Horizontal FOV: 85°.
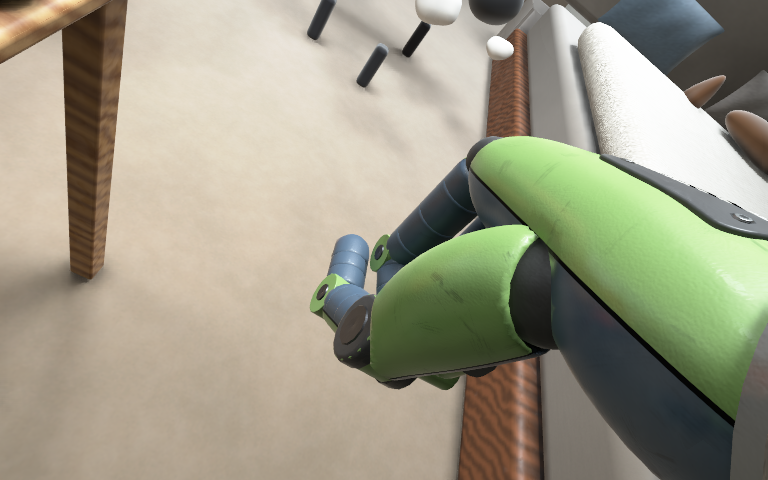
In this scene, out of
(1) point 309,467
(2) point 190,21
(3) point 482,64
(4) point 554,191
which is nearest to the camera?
(4) point 554,191

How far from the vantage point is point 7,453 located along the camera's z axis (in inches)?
30.89

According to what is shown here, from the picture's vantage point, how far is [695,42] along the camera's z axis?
2.396 meters

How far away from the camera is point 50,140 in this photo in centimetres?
111.2

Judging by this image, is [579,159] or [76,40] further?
[76,40]

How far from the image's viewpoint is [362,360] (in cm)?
11.2

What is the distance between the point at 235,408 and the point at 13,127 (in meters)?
0.918

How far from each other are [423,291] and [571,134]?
1.842 m

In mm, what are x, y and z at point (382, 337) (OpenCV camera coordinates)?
(0, 24, 104)

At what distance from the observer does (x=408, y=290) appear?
0.096 m

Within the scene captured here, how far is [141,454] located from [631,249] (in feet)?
3.570

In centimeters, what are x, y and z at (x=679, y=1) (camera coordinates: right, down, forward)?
(160.4, -129.5, 227.9)

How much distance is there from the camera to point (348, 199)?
5.179 ft

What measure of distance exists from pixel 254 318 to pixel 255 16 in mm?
1389

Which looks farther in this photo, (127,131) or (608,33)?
(608,33)

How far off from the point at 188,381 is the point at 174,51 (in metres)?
1.156

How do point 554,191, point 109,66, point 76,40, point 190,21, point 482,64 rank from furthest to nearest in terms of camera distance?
1. point 482,64
2. point 190,21
3. point 109,66
4. point 76,40
5. point 554,191

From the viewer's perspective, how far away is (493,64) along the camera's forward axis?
290.3 centimetres

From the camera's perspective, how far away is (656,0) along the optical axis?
228.5 centimetres

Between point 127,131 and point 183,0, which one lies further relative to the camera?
point 183,0

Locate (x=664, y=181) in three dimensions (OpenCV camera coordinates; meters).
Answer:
(0.050, -0.011, 0.076)

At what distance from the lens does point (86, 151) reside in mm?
661

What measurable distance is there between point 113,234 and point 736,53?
11.576 ft
